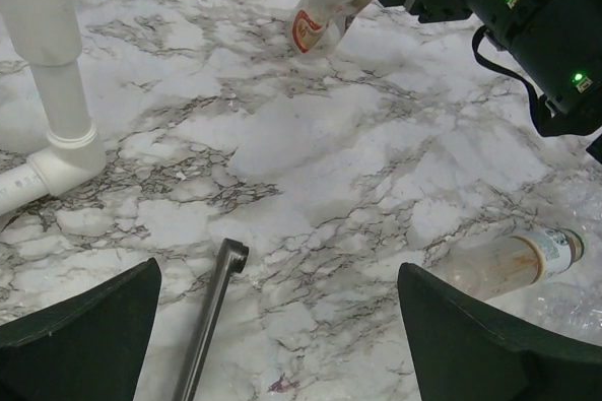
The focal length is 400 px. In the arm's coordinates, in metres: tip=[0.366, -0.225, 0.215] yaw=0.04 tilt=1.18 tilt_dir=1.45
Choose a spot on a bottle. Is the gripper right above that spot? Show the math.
Bottle: at (488, 271)
Where the gripper would land: (207, 303)
Error right in the picture ≈ 0.254 m
Error up in the picture ≈ 0.032 m
Picture right, in the arm's axes = (cos(yaw), sin(yaw)) = (cos(0.04), sin(0.04)) = (0.999, 0.040)
Picture up, in the arm's axes = (-sin(yaw), cos(yaw)) = (-0.040, 0.999)
Move = error right * picture right + error up * picture up = 0.254 * (0.999, 0.040) + 0.032 * (-0.040, 0.999) = (0.252, 0.042) m
Target = tip + move = (0.366, -0.225) + (0.252, 0.042) = (0.618, -0.183) m
Distance to move = sqrt(0.252^2 + 0.042^2) = 0.255 m
Lined up (within 0.02 m)? 0.255 >= 0.02, so no
